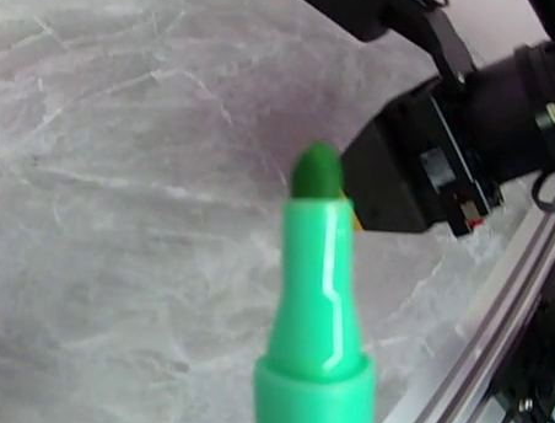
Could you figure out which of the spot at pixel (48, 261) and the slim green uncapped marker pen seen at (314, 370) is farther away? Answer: The spot at pixel (48, 261) is more distant.
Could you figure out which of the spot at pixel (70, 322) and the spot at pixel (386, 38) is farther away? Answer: The spot at pixel (386, 38) is more distant.
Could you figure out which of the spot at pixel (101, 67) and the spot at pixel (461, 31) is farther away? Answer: The spot at pixel (461, 31) is more distant.
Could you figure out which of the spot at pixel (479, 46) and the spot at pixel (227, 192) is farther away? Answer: The spot at pixel (479, 46) is more distant.
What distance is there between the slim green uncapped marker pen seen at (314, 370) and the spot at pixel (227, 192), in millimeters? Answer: Approximately 298 mm.
